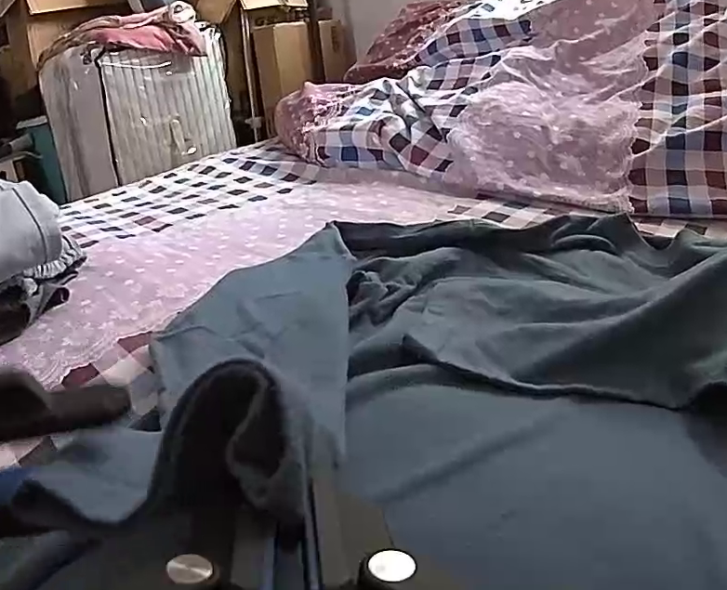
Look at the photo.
From the viewpoint of this photo, the surface at x=231, y=52 is 55.7 inches away.
Of the surface at x=494, y=581 and the surface at x=253, y=38, the more distant from the viewpoint is the surface at x=253, y=38.
In this image, the depth of the surface at x=416, y=230 is roughly 19.0 inches.
Between the surface at x=253, y=38 and the surface at x=231, y=52, the distance is 2.7 inches.
The surface at x=276, y=124 sits 39.0 inches from the camera.
